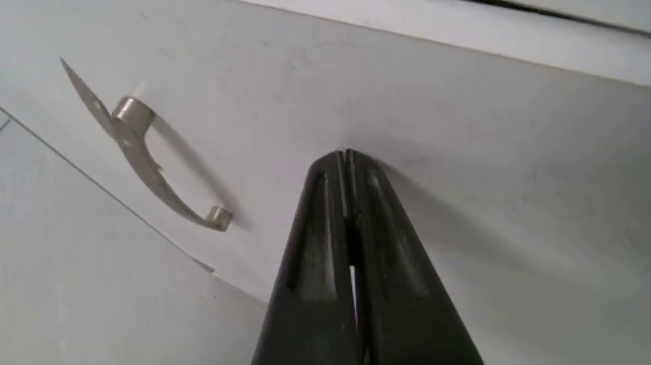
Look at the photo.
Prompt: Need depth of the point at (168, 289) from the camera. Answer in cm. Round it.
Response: 98 centimeters

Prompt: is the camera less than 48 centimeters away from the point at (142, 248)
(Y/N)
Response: N

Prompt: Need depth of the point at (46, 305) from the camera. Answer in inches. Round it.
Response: 39 inches

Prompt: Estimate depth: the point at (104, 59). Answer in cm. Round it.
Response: 18 centimeters

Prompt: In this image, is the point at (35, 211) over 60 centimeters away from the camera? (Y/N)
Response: Y

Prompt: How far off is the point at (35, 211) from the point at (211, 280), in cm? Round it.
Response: 53 centimeters

